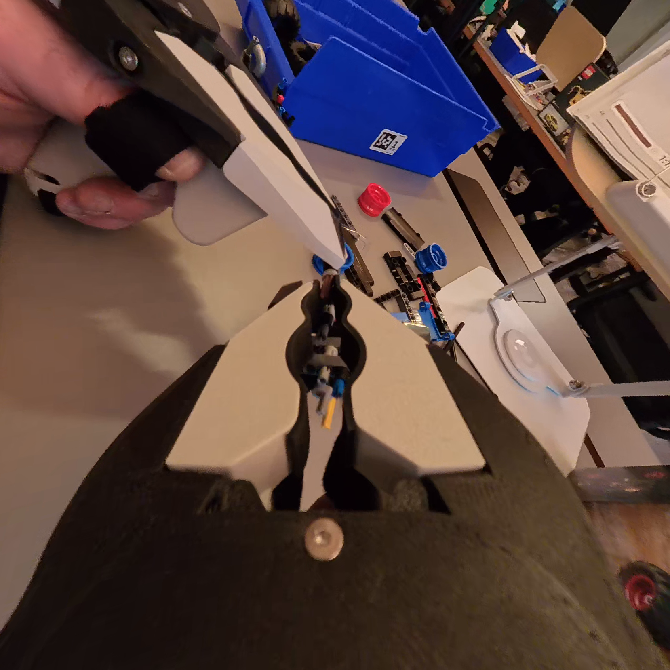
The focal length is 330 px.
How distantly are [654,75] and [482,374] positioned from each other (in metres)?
0.270

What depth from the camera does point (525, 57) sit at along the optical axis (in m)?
1.675

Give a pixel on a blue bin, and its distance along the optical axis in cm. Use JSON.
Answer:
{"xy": [359, 73], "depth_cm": 28.2}

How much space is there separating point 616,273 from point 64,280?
131.77 inches

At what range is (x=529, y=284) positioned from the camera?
507 mm

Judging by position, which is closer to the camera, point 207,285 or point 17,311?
point 17,311

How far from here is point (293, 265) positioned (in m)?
0.266

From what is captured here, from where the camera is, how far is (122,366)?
17.3cm

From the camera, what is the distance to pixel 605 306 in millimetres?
1201

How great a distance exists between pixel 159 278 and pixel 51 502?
12.4 centimetres

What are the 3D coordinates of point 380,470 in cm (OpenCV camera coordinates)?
(1.0, 2.9, 7.2)

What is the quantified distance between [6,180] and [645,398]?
1.544 m

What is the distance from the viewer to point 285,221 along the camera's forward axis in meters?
0.130

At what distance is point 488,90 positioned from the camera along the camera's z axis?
192.3 cm

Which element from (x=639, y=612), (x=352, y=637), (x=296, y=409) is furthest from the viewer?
(x=639, y=612)

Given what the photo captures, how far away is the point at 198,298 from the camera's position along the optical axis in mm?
210

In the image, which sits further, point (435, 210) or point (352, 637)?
point (435, 210)

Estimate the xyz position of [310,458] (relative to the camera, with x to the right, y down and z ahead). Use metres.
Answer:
(-0.015, 0.076, 0.209)
